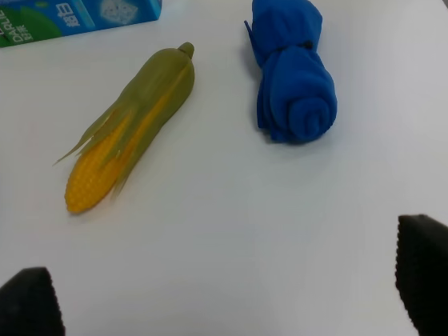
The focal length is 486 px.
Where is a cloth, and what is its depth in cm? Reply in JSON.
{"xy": [294, 67], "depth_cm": 40.0}
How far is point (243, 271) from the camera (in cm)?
35.9
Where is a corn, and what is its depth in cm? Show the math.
Location: (133, 128)
Edges: (65, 201), (191, 61)
Size in the image = √((191 − 65)² + (201 − 61)²) = 188 px
True size ≈ 17.0 cm
Distance = focal length × true size / size in the image = 486 × 17.0 / 188 = 43.9 cm
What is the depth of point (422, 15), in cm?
50.4
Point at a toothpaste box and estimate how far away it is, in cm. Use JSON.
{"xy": [72, 4], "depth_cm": 50.4}
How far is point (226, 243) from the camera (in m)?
0.375
